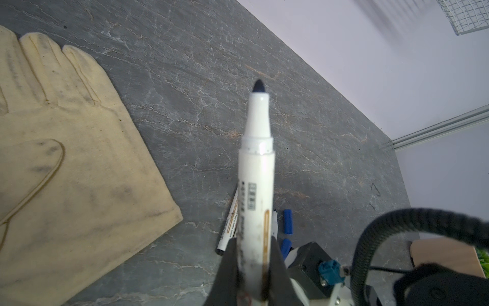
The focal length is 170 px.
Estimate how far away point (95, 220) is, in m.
0.159
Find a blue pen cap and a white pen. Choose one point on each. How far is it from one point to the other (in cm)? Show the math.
Blue pen cap: at (287, 213), depth ≈ 27.9 cm
White pen: at (258, 235), depth ≈ 6.1 cm
Offset across the image ≈ 9.0 cm
Depth offset = 27.9 − 6.1 = 21.8 cm
Total distance = √(offset across the image² + depth offset²) = √(9.0² + 21.8²) = 23.6 cm
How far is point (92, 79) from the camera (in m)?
0.194
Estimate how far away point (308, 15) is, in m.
0.457
